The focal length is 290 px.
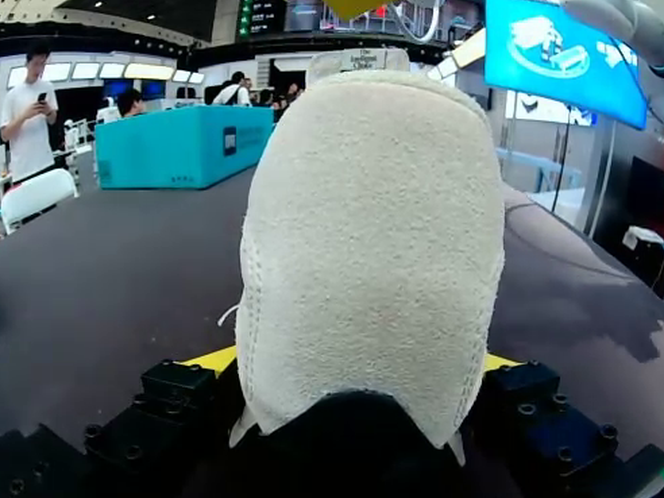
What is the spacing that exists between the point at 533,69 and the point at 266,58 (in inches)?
259.27

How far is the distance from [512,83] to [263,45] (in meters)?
6.600

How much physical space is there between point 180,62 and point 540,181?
27.146ft

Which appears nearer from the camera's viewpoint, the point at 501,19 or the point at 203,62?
the point at 501,19

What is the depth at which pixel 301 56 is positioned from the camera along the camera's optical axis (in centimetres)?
570.3

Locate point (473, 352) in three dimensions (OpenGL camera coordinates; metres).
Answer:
(0.033, -0.025, -0.059)

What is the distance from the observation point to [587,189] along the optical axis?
1.256 meters

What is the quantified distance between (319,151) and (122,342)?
0.164 meters

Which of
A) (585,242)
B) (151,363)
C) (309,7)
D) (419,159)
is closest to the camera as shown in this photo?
(419,159)

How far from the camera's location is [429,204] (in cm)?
5.9

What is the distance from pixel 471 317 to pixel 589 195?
79.66 inches

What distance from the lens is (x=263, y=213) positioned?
0.065 meters

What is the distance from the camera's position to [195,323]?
0.521 feet

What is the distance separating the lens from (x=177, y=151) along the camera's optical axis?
0.408 m

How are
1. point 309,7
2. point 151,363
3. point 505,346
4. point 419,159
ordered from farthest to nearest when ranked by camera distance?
point 309,7
point 505,346
point 151,363
point 419,159

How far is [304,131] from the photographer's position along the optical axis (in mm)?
62

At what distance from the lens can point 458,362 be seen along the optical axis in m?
0.059

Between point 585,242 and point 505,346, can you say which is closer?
point 505,346

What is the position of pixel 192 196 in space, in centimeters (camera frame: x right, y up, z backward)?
(-21.7, 7.9, -39.9)

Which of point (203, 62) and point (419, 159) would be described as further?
point (203, 62)

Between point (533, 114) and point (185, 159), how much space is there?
4.472 m

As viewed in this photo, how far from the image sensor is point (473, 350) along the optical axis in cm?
5.9

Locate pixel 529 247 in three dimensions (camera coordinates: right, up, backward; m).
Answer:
(0.234, 0.000, -0.281)
